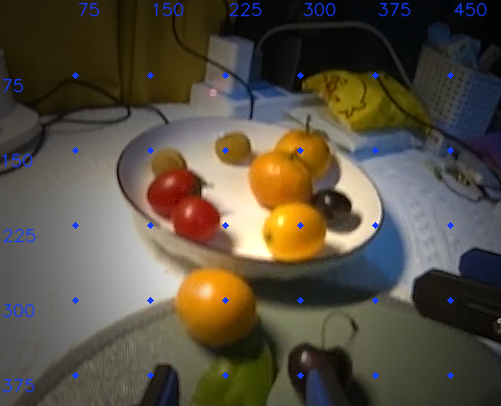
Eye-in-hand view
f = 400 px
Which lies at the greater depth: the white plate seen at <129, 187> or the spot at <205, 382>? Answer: The white plate seen at <129, 187>
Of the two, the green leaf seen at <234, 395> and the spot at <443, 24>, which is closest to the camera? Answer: The green leaf seen at <234, 395>
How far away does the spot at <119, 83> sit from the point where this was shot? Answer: 15.4 inches
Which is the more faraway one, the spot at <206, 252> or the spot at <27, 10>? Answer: The spot at <27, 10>
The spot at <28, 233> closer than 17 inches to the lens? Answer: Yep
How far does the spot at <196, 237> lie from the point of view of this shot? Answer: 8.4 inches
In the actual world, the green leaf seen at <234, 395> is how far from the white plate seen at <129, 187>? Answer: 5.5 inches
